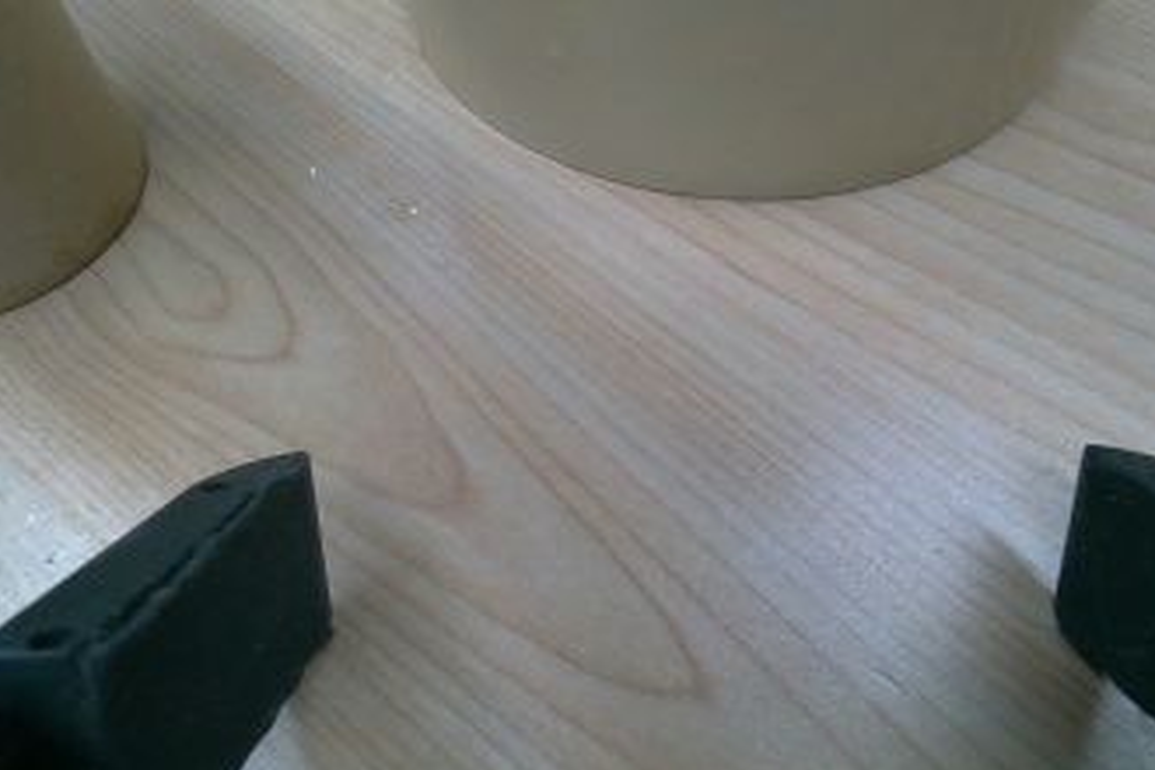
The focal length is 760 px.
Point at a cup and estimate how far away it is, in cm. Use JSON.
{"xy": [701, 96], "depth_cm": 11.0}
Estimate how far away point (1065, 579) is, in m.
0.09
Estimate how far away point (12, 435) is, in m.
0.11
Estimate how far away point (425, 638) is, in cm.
9.4
